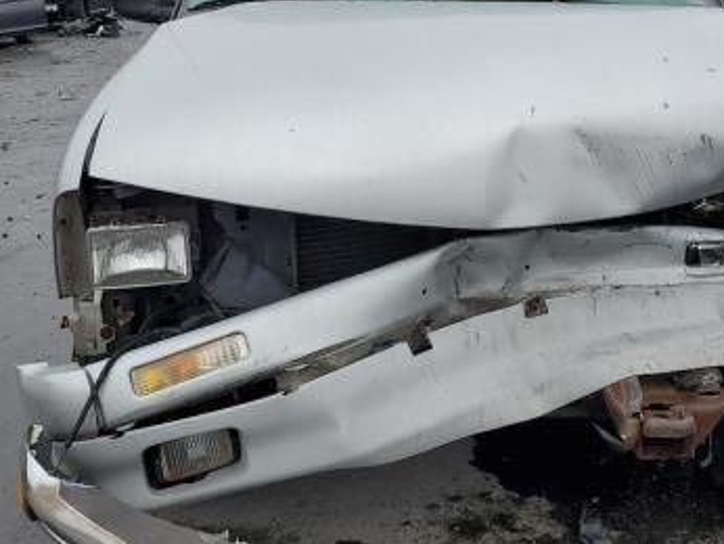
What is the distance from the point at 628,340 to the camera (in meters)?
2.50

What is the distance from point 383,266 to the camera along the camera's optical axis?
101 inches

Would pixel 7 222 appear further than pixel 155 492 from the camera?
Yes

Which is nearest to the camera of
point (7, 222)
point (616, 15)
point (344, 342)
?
point (344, 342)

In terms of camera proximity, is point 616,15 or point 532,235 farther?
point 616,15

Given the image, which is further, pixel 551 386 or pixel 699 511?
pixel 699 511

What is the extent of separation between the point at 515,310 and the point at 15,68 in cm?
1582

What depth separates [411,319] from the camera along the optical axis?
2.48 metres

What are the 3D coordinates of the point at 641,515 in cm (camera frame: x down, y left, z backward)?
(74, -85, -319)

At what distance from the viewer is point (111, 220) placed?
260cm

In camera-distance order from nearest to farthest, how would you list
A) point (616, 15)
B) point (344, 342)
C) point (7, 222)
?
1. point (344, 342)
2. point (616, 15)
3. point (7, 222)

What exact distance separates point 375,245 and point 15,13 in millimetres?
19178

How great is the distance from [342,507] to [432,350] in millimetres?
1077

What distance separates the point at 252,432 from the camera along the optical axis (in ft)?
8.07

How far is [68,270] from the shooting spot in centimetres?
262

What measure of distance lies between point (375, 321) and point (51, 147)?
7.97m

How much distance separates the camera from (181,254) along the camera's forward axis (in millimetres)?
2600

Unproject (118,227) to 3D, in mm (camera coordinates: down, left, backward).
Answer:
(-108, 575, -2568)

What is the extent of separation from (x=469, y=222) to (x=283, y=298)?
67 cm

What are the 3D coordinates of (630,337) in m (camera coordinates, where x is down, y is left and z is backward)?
(0.16, -0.64, -2.51)

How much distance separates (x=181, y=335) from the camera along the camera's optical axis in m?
2.47

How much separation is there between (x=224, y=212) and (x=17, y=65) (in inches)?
613

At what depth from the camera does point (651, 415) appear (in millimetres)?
2625
